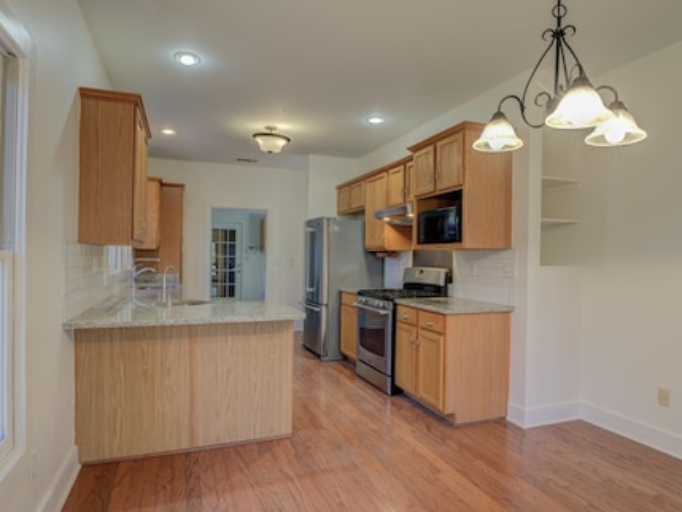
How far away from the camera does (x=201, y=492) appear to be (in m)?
2.28

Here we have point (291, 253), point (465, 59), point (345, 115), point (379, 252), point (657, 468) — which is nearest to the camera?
point (657, 468)

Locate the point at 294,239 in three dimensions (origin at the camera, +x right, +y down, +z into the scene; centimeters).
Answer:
(-74, -26, 692)

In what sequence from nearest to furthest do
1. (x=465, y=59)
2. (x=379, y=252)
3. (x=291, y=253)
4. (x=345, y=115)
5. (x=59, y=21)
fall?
(x=59, y=21)
(x=465, y=59)
(x=345, y=115)
(x=379, y=252)
(x=291, y=253)

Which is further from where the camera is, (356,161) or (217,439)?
(356,161)

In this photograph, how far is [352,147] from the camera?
5.46 meters

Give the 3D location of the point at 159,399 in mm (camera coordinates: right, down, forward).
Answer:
(-1127, 899, 2655)

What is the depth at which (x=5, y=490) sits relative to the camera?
1525mm

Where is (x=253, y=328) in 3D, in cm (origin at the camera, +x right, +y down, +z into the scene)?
(-58, 49, 285)

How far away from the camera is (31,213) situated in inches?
68.7

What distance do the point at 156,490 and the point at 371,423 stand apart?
61.0 inches

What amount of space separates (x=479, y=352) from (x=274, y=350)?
157 centimetres

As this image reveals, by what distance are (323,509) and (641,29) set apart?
331 centimetres

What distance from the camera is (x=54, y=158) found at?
205cm

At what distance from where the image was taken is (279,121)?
4498 millimetres

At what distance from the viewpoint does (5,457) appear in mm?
1605

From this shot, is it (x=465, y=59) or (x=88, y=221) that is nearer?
(x=88, y=221)

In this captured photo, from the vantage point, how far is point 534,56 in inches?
118

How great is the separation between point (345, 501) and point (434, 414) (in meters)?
1.44

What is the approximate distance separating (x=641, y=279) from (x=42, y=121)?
364 centimetres

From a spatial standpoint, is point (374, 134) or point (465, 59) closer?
point (465, 59)

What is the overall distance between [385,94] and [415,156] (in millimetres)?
616

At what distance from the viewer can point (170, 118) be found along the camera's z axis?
445 cm
